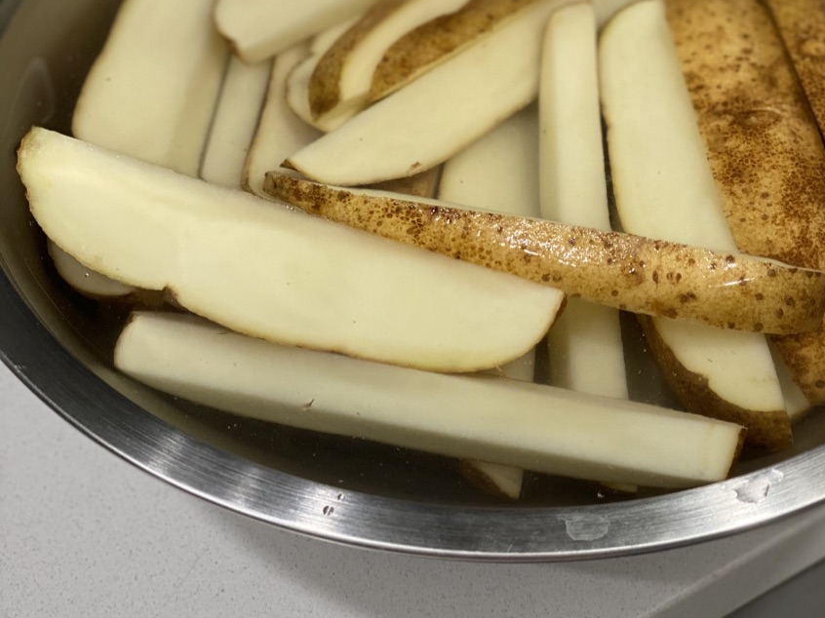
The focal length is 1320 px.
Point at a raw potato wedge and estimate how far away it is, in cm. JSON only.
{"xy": [424, 408], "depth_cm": 23.5}
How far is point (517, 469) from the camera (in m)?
0.240
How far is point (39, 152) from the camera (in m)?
0.246
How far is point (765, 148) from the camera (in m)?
0.260
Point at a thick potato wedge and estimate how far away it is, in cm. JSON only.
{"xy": [583, 258], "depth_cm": 24.0}
